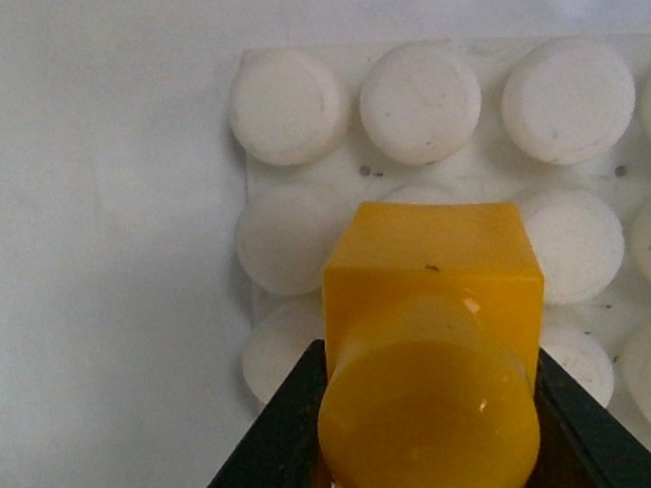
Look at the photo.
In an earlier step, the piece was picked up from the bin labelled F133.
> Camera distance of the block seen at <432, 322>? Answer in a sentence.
I'd estimate 0.074 m.
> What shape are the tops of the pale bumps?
The tops of the bumps are round.
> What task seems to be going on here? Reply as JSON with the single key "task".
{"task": "placing or lifting a yellow-orange block over a white studded board"}
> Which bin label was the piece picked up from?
It was picked up from the bin labelled F133.
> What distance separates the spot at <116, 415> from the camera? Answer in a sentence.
It's roughly 0.195 m from the lens.
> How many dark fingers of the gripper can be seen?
Two dark gripper fingers can be seen.
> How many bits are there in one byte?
Eight bits
